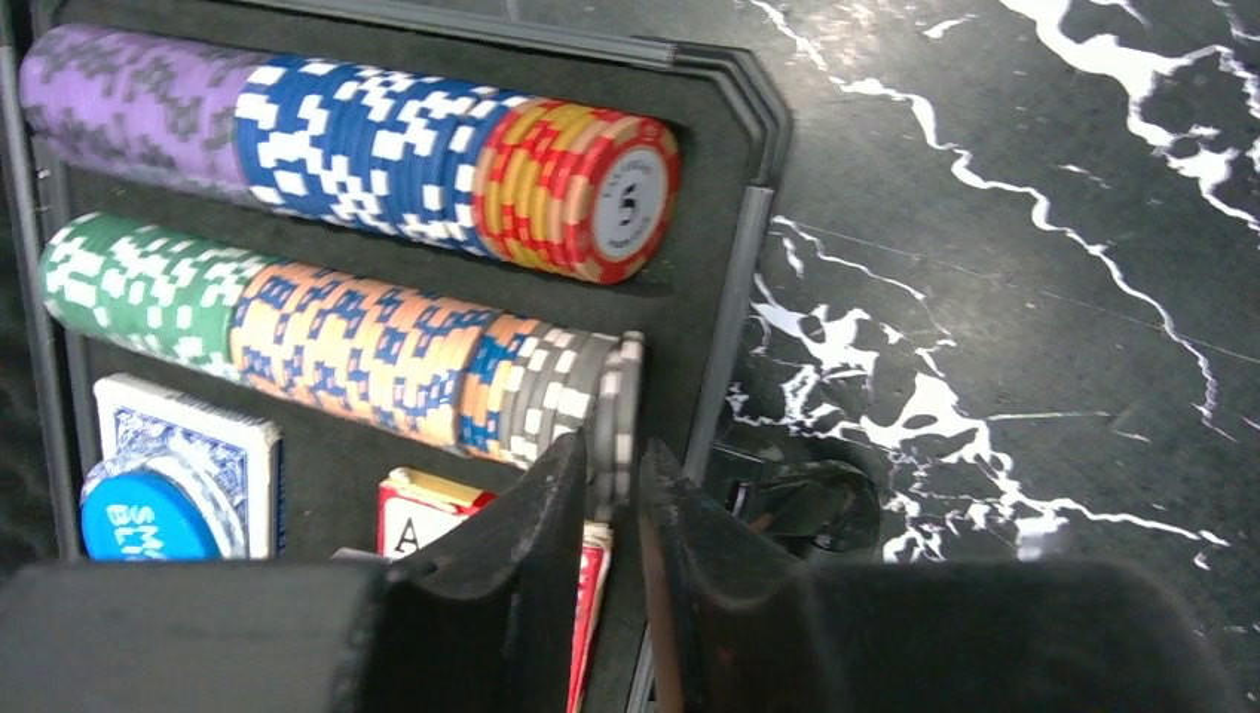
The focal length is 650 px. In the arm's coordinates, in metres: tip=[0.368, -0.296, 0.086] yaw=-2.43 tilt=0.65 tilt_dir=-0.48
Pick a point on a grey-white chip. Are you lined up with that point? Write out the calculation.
Grey-white chip: at (621, 389)
Spot straight below the gripper: (608, 439)
Offset right in the picture ≈ 0.002 m
Offset up in the picture ≈ 0.011 m
Picture right, in the arm's axes = (cos(yaw), sin(yaw)) = (cos(-2.43), sin(-2.43)) = (-0.757, -0.653)
Picture up, in the arm's axes = (-sin(yaw), cos(yaw)) = (0.653, -0.757)
Move = offset right × picture right + offset up × picture up = 0.002 × (-0.757, -0.653) + 0.011 × (0.653, -0.757) = (0.006, -0.010) m
Goal = tip + move = (0.368, -0.296) + (0.006, -0.010) = (0.374, -0.306) m
Length of the move = √(0.006² + (-0.010)²) = 0.012 m
Lined up (within 0.02 m)? 0.012 < 0.02, so yes
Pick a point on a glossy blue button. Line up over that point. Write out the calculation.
Glossy blue button: at (141, 513)
Spot straight below the gripper: (608, 439)
Offset right in the picture ≈ -0.143 m
Offset up in the picture ≈ -0.037 m
Picture right, in the arm's axes = (cos(yaw), sin(yaw)) = (cos(-2.43), sin(-2.43)) = (-0.757, -0.653)
Picture up, in the arm's axes = (-sin(yaw), cos(yaw)) = (0.653, -0.757)
Move = offset right × picture right + offset up × picture up = -0.143 × (-0.757, -0.653) + (-0.037) × (0.653, -0.757) = (0.084, 0.121) m
Goal = tip + move = (0.368, -0.296) + (0.084, 0.121) = (0.452, -0.175) m
Length of the move = √(0.084² + 0.121²) = 0.147 m
Lined up already (within 0.02 m)? 0.147 ≥ 0.02, so no
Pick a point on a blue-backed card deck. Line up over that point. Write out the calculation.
Blue-backed card deck: at (186, 431)
Spot straight below the gripper: (608, 439)
Offset right in the picture ≈ -0.138 m
Offset up in the picture ≈ -0.016 m
Picture right, in the arm's axes = (cos(yaw), sin(yaw)) = (cos(-2.43), sin(-2.43)) = (-0.757, -0.653)
Picture up, in the arm's axes = (-sin(yaw), cos(yaw)) = (0.653, -0.757)
Move = offset right × picture right + offset up × picture up = -0.138 × (-0.757, -0.653) + (-0.016) × (0.653, -0.757) = (0.094, 0.102) m
Goal = tip + move = (0.368, -0.296) + (0.094, 0.102) = (0.462, -0.194) m
Length of the move = √(0.094² + 0.102²) = 0.139 m
Lined up already (within 0.02 m)? 0.139 ≥ 0.02, so no
